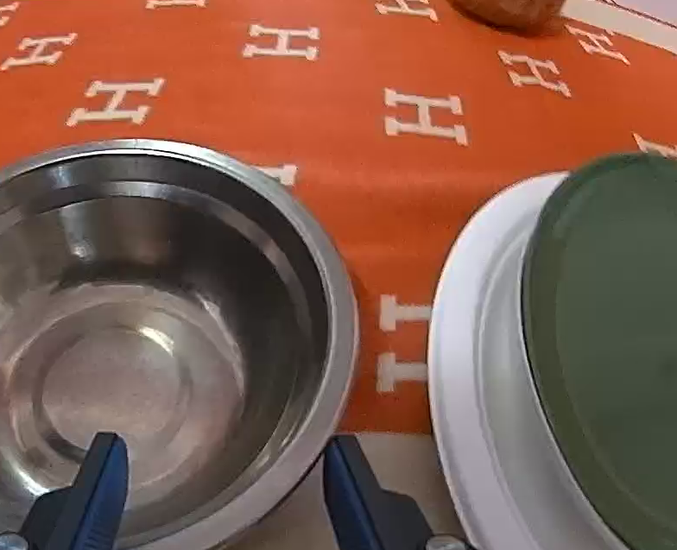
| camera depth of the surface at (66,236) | 17 cm |
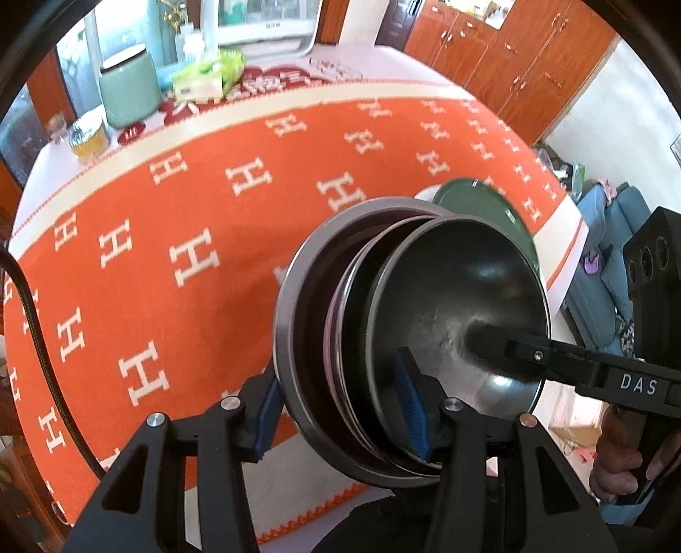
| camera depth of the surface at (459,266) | 14 cm |
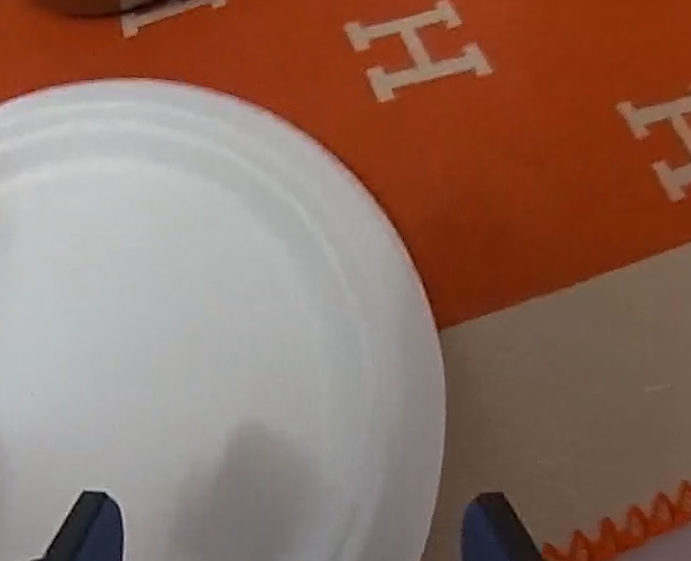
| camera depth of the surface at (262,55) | 23 cm |
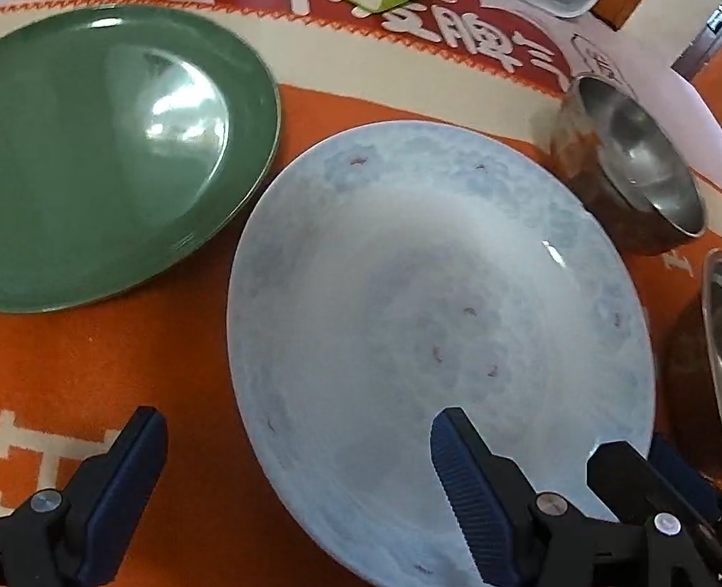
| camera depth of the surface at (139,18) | 17 cm |
